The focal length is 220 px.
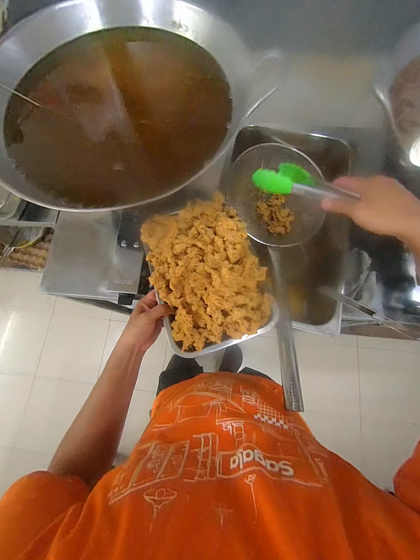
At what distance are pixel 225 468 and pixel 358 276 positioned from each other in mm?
574

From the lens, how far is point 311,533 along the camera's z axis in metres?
0.180

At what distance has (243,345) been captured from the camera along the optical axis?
143.2 centimetres

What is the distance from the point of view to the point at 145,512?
0.199 metres

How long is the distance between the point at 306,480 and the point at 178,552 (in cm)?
13.0

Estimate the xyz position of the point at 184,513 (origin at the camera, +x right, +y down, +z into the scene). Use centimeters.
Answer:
(-2.3, 21.1, 20.0)

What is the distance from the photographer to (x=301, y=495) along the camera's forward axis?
0.208 meters

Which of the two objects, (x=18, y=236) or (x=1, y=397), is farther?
(x=1, y=397)

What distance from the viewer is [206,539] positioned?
0.598 ft

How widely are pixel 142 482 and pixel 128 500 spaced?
1.8cm

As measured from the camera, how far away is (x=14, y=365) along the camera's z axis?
1.760 meters

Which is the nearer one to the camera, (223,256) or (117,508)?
(117,508)

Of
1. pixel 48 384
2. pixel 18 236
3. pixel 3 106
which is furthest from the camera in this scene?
pixel 48 384

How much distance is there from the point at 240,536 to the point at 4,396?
7.744 feet

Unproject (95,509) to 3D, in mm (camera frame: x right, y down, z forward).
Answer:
(-106, 212, 205)

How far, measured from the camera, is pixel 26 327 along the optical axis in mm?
1744

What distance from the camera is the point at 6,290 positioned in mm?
1620

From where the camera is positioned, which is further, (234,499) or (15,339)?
(15,339)

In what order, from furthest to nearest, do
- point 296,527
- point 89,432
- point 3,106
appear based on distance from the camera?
point 3,106 > point 89,432 > point 296,527

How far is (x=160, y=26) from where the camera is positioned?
1.620 feet

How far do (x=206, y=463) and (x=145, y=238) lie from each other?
1.241 feet

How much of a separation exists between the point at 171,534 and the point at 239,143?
717 mm

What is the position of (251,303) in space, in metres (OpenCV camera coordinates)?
(0.075, 0.042, 0.400)
